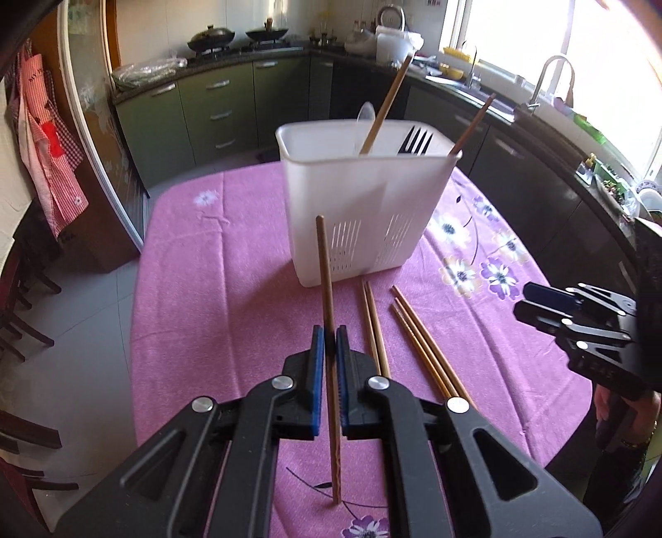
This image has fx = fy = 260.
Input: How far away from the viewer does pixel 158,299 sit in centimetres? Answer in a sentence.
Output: Pixel 158,299 sits about 25.5 centimetres away.
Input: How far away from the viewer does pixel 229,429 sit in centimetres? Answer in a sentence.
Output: Pixel 229,429 sits about 6.5 centimetres away.
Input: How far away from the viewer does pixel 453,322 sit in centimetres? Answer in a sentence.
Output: Pixel 453,322 sits about 26.4 centimetres away.
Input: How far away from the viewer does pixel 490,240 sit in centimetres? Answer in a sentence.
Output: Pixel 490,240 sits about 34.8 centimetres away.
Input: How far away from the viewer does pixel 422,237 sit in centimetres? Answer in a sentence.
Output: Pixel 422,237 sits about 33.5 centimetres away.
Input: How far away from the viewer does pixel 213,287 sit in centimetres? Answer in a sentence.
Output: Pixel 213,287 sits about 27.0 centimetres away.
